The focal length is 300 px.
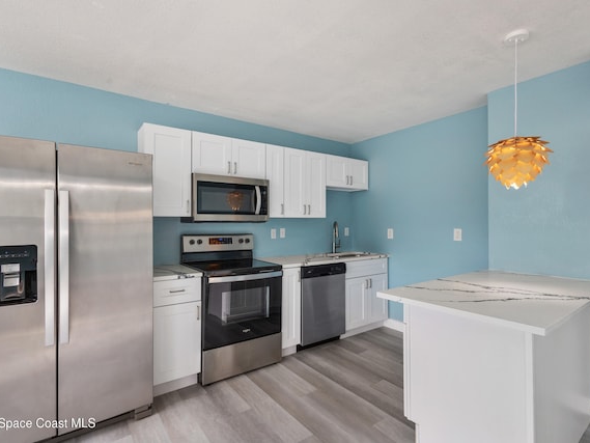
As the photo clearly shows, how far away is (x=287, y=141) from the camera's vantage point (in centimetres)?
381

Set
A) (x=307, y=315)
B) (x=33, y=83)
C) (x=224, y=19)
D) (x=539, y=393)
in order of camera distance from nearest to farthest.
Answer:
(x=539, y=393)
(x=224, y=19)
(x=33, y=83)
(x=307, y=315)

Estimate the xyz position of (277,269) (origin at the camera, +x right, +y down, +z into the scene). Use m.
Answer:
(-0.17, 0.46, 2.91)

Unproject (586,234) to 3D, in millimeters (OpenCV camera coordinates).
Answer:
(2074, 96, 2218)

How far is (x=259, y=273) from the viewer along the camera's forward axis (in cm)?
276

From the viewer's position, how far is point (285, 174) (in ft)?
11.1

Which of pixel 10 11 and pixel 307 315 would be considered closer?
pixel 10 11

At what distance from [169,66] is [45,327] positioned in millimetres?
1903

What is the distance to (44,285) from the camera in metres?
1.77

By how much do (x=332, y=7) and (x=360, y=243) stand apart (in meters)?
3.18

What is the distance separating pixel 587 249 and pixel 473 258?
101cm

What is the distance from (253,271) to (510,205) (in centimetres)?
225

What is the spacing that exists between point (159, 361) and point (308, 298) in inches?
58.9

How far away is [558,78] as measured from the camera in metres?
2.34

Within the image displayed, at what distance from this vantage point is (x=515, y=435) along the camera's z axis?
1408 millimetres

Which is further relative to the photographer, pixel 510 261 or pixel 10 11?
pixel 510 261

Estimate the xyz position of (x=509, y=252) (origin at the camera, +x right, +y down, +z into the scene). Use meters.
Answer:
(1.78, 0.26, 2.58)

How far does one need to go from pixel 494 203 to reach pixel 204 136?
2.65 m

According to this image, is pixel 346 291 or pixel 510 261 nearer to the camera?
pixel 510 261

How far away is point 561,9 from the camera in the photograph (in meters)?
1.66

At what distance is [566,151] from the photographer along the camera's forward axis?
2.31m

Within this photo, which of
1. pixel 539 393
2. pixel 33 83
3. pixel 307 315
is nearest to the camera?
pixel 539 393

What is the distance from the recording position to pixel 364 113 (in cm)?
324
